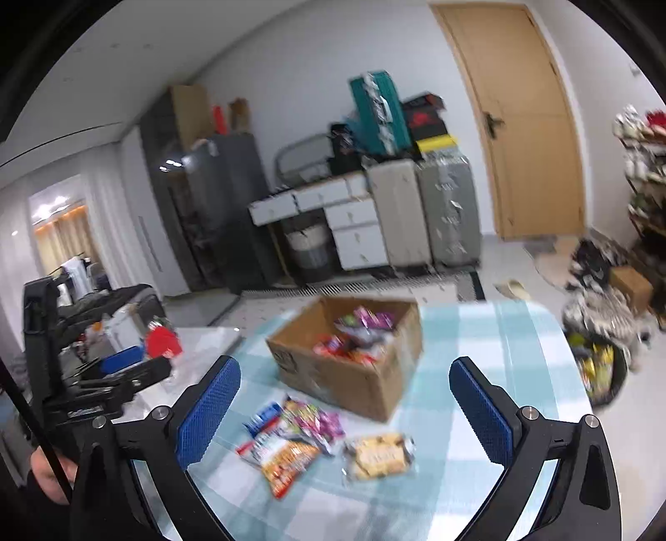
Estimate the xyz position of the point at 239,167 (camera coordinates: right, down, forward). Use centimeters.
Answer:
(-101.1, -115.9, 210.0)

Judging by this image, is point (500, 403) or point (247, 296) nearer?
point (500, 403)

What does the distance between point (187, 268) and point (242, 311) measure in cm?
139.9

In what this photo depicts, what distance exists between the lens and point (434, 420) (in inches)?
12.78

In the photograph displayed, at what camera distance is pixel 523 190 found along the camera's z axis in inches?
69.53

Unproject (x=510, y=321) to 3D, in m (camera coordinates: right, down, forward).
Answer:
(0.343, 0.069, 0.449)

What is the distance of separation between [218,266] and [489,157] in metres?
2.980

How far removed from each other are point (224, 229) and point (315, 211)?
39.58 inches

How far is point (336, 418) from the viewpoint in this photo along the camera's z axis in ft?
1.195

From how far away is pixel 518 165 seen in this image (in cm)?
167.6

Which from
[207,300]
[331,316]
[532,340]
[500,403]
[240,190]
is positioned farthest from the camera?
[207,300]

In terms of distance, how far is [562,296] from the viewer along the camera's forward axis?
1.157m

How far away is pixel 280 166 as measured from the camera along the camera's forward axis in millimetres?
2290

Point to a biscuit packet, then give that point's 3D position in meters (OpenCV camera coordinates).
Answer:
[379,456], at (0.045, 0.219, 0.280)

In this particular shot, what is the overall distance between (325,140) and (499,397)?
2.396m

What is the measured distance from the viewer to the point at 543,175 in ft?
5.339

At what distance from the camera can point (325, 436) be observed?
1.056ft
